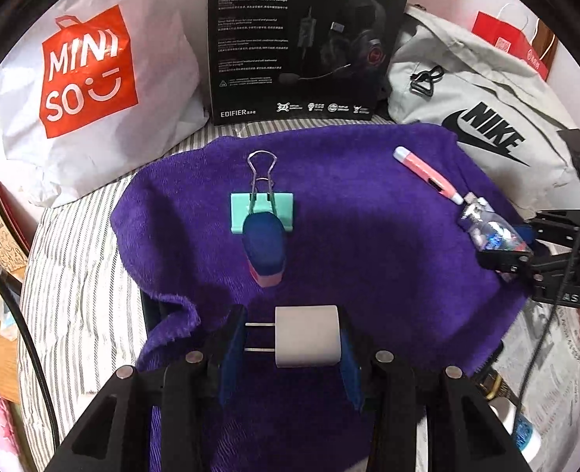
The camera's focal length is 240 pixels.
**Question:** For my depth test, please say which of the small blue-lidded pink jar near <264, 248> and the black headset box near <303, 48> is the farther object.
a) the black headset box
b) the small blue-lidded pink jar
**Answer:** a)

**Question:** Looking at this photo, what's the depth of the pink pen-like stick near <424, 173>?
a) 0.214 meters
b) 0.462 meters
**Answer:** a)

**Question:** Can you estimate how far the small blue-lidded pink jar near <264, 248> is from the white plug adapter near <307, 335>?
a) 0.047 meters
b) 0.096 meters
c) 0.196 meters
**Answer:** a)

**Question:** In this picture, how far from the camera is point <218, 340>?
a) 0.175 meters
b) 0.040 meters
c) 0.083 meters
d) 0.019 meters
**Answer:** c)

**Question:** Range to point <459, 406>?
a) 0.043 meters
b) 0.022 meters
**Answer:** a)

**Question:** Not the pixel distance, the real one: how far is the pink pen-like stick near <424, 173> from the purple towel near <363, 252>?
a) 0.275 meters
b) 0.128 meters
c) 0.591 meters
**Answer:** b)

